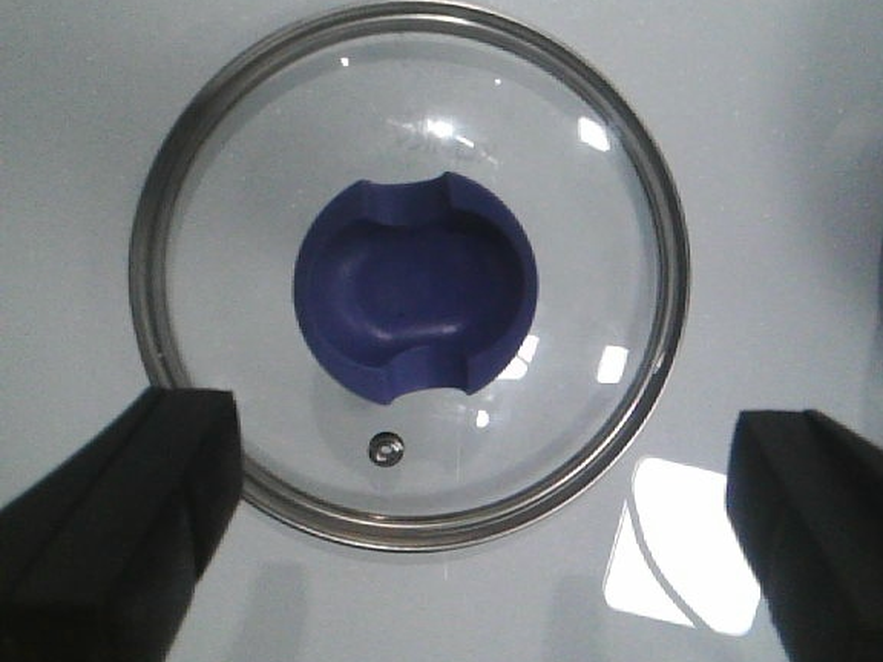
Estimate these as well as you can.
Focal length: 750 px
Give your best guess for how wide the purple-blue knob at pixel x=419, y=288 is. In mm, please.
58

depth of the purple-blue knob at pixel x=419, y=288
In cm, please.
19.2

